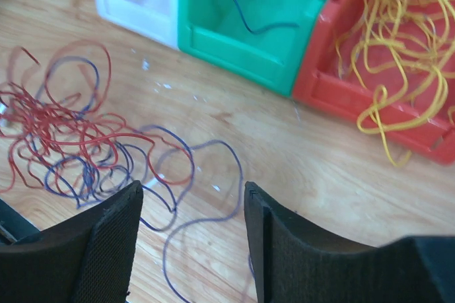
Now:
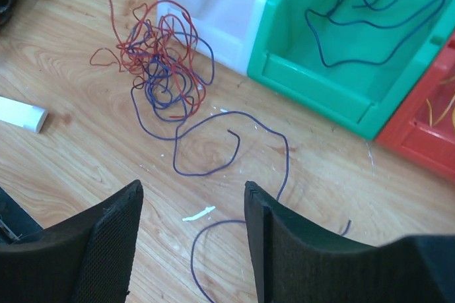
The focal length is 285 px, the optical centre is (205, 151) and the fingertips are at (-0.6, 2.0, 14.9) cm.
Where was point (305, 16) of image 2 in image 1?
out of view
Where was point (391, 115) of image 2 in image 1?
[297, 71]
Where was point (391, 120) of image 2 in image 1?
[298, 75]
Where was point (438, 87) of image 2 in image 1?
[345, 40]
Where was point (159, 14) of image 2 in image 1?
[99, 1]
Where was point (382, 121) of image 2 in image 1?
[292, 77]
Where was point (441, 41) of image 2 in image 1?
out of view
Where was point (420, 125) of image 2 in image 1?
[323, 77]
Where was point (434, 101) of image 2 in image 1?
[343, 54]
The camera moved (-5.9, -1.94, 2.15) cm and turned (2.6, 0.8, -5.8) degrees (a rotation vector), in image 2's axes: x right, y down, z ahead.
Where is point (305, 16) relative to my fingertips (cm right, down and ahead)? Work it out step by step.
Match in image 1: out of view, so can't triangulate
Estimated depth ≈ 25.4 cm
Right of the camera = (x - centre x) × depth / focal length = (305 - 205) × 25.4 / 285 = 8.9 cm
Down from the camera = (y - centre y) × depth / focal length = (16 - 151) × 25.4 / 285 = -12.0 cm
From the fingertips = (right, down, depth) - fingertips = (8.9, -12.0, 25.4) - (-0.6, 2.0, 14.9) = (9.5, -14.0, 10.5) cm
Would the fingertips close on that exact spot? no
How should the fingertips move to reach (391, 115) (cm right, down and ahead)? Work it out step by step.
Match in image 1: (297, 71)
Lens distortion: small
Corrected for the turn = (297, 71) rotated by (-2.6, -0.8, 5.8) degrees = (298, 94)
Shift in x = 298 - 391 = -93 px
Pixels from centre = 298 - 205 = 93 px
Depth = (focal length × move right - pixels from centre × move ahead) / shift = (285 × (-5.9) - 93 × 2.15) / (-93) = (-1681.5 - 199.95) / (-93) = -1881.45 / (-93) = 20.2 cm
Right of the camera = (x - centre x) × depth / focal length = (391 - 205) × 20.2 / 285 = 13.2 cm
Down from the camera = (y - centre y) × depth / focal length = (115 - 151) × 20.2 / 285 = -2.6 cm
From the fingertips = (right, down, depth) - fingertips = (13.2, -2.6, 20.2) - (-0.6, 2.0, 14.9) = (13.8, -4.6, 5.3) cm
Would the fingertips close on that exact spot? no
